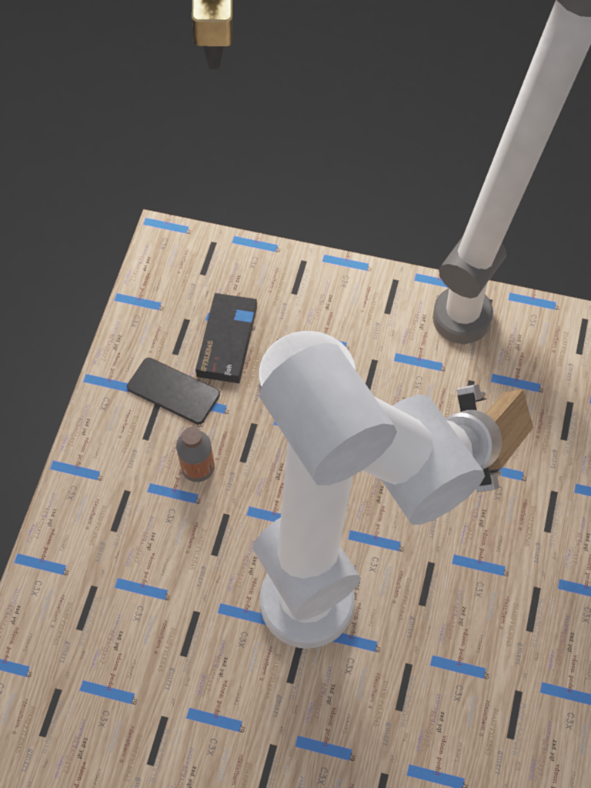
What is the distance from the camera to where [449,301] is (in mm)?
2099

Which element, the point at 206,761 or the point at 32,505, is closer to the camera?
the point at 206,761

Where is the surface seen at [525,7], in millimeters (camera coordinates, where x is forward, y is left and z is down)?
(3459, -626, -1050)

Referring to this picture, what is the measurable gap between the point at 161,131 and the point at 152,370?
1328 mm

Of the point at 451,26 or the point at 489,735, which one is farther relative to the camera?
the point at 451,26

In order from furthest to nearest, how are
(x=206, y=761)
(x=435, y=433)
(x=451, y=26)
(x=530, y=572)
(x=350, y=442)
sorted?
(x=451, y=26)
(x=530, y=572)
(x=206, y=761)
(x=435, y=433)
(x=350, y=442)

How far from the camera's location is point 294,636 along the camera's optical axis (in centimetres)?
187.2

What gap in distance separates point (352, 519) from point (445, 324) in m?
0.37

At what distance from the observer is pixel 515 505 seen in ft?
6.57

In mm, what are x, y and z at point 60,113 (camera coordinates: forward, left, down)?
(3312, 611, -729)

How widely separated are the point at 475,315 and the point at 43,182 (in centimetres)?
150.1

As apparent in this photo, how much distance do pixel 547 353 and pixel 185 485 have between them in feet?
2.10

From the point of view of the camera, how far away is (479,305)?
2083mm

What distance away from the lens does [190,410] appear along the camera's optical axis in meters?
2.08

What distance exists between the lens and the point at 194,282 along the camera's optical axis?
2.21m

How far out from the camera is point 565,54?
1.50 meters

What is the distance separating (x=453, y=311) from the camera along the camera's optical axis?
6.885 feet
